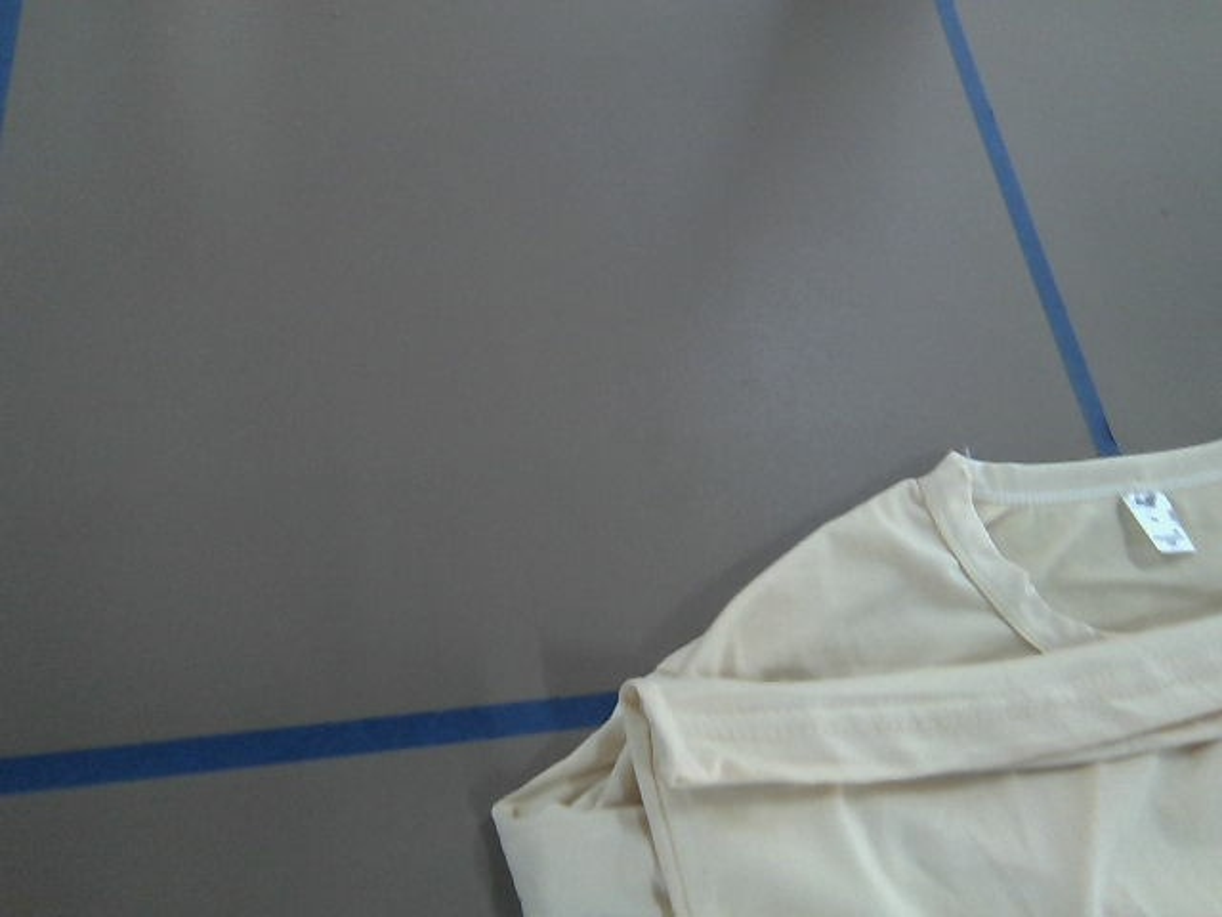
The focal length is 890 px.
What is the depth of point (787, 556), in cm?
29.4
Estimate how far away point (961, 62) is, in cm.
40.5
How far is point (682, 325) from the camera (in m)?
0.325
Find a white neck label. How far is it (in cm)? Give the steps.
Location: (1152, 507)
Endpoints: (1140, 492), (1181, 552)
Span in pixels = √((1181 − 1140)² + (552 − 492)²) = 73 px
True span ≈ 2.5 cm
Distance = focal length × true span ÷ span in pixels = 890 × 2.5 ÷ 73 = 30.5 cm
